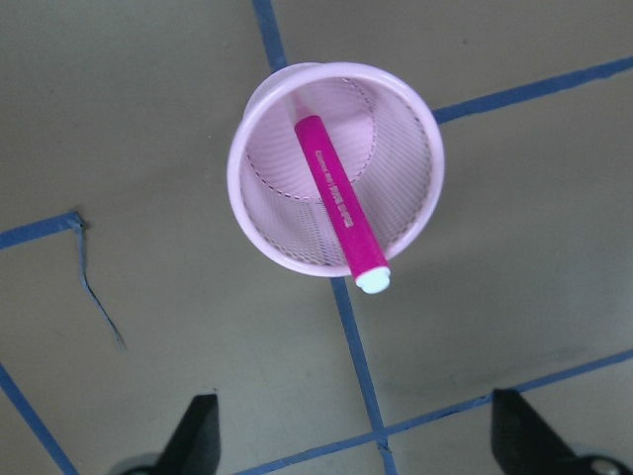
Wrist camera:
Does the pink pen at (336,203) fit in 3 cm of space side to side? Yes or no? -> yes
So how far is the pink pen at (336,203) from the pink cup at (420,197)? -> approximately 3.7 cm
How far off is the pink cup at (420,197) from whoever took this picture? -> approximately 20.3 cm
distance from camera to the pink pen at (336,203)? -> approximately 20.6 cm
